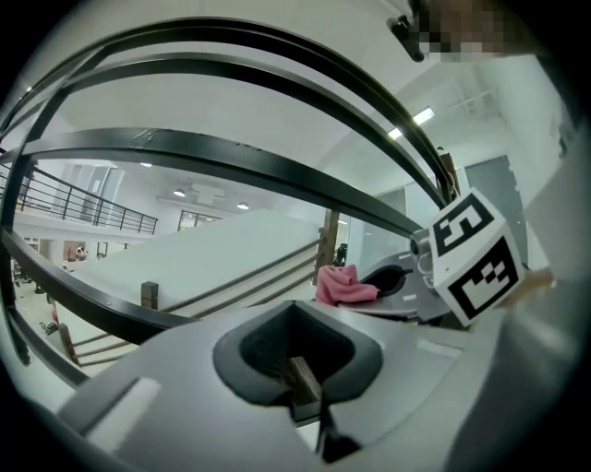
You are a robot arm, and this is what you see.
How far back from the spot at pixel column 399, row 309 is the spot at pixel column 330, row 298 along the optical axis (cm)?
6 centimetres.
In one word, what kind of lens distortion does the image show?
Fisheye
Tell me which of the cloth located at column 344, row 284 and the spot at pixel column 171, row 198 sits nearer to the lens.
The cloth located at column 344, row 284.
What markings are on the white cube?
Black-and-white square marker patterns
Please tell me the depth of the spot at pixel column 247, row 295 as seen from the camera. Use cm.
133 centimetres.
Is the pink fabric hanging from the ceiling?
No, it is lying on a surface near the railing.
